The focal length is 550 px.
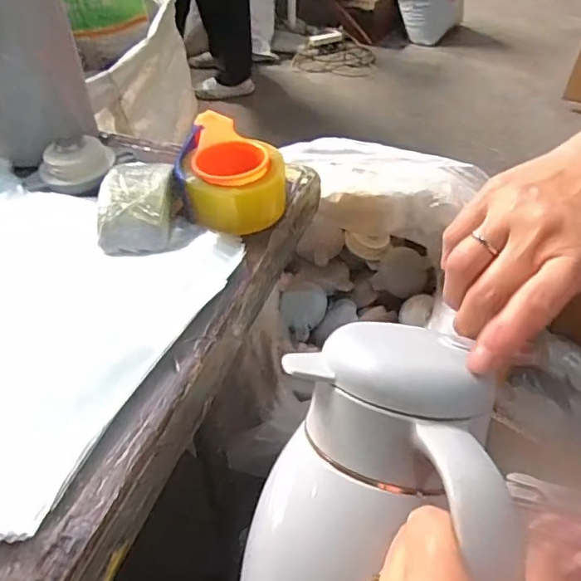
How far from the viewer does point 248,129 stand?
254.7cm

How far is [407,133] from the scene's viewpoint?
88.73 inches

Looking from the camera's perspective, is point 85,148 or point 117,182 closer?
point 117,182

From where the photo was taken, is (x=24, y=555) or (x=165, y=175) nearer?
(x=24, y=555)

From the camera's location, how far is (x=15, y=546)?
0.342m

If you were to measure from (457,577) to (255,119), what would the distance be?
2547 mm

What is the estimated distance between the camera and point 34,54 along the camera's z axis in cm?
64.7

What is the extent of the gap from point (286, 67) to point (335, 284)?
84.39 inches

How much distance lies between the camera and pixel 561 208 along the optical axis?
27.1 cm

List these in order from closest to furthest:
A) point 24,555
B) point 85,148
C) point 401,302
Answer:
1. point 24,555
2. point 85,148
3. point 401,302

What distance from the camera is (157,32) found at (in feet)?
3.232

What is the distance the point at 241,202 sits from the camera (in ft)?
1.827

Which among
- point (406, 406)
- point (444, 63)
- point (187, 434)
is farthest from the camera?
point (444, 63)

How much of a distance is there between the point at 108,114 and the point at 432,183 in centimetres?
51.1

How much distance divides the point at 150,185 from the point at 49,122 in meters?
0.233

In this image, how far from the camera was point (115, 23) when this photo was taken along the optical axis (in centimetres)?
128.2

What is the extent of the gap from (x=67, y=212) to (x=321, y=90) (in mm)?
2209

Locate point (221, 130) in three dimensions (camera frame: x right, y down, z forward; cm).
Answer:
(-7.8, -17.9, 62.2)

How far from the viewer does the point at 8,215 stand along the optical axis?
0.575 metres

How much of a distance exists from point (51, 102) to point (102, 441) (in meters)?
0.464

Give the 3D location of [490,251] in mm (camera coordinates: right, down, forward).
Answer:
(101, -20, 280)

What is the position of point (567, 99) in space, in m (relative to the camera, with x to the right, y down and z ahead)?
(1.137, -0.786, 2.277)
